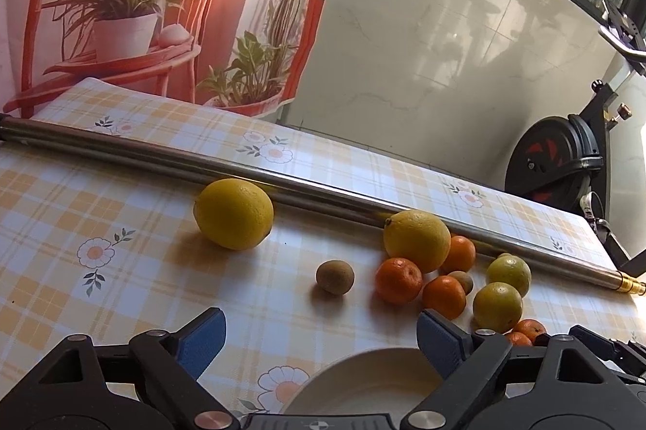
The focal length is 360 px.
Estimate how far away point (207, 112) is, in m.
0.436
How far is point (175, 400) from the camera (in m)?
0.066
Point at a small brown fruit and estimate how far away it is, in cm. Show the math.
Position in the image: (334, 276)
Opposite edges: (317, 268), (352, 285)
Size in pixels = √((352 − 317)² + (285 − 268)²) = 39 px
True size ≈ 3.0 cm
Depth = focal length × true size / size in pixels = 360 × 3.0 / 39 = 27.7 cm
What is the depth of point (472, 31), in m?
1.145
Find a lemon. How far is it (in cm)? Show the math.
Position in the image: (234, 213)
Opposite edges: (198, 194), (270, 232)
Size in pixels = √((270 − 198)² + (232 − 194)²) = 81 px
True size ≈ 6.1 cm
Depth = focal length × true size / size in pixels = 360 × 6.1 / 81 = 27.1 cm
